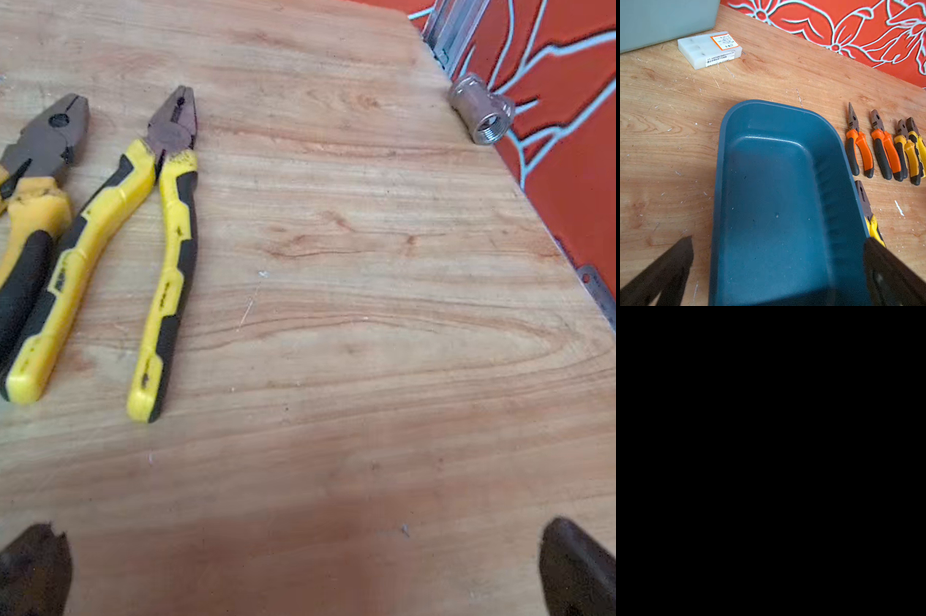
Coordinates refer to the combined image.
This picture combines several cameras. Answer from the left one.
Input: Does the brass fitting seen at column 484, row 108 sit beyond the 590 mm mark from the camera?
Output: No
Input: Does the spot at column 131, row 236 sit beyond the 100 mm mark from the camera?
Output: Yes
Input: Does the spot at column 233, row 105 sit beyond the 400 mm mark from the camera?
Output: No
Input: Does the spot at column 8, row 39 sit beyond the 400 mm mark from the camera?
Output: No
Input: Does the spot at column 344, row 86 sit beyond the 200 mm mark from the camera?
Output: Yes
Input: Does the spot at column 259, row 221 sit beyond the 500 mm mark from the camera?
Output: No
